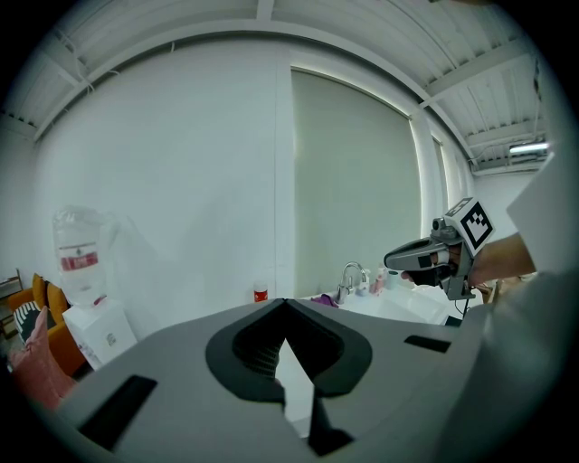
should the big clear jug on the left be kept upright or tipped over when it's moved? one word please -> upright
Where along the depth axis is pixel (267, 134), counting from the camera? -> 24.0 inches
How far off is the point near (261, 293) from whoever took this picture? -> 21.3 inches
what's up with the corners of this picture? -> dark, from the fisheye lens
Depth estimate for pixel (204, 132), please. -> 21.1 inches
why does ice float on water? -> ice is less dense than liquid water, so it floats.
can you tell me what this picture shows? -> a wide-angle view from a gripper in a white room with a sink and faucet, a clear plastic water jug on the left, and someone's arm by another handheld gripper on the right.
